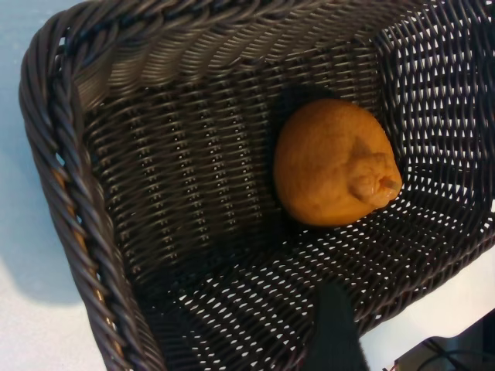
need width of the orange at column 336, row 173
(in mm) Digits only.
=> 54
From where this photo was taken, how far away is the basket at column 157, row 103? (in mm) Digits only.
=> 163
